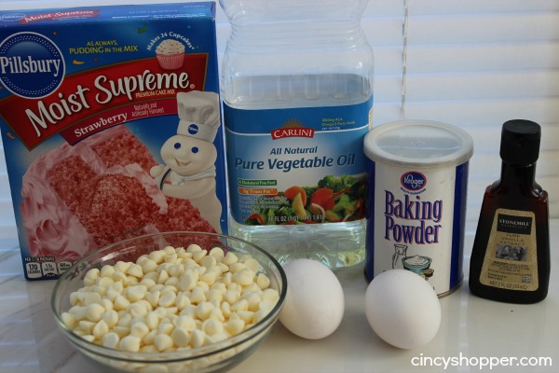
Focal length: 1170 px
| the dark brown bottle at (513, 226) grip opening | 5.0 cm |
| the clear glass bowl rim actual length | 14.6 cm |
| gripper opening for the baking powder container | 7.0 cm |
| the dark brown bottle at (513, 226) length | 13.0 cm |
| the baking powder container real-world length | 12.8 cm |
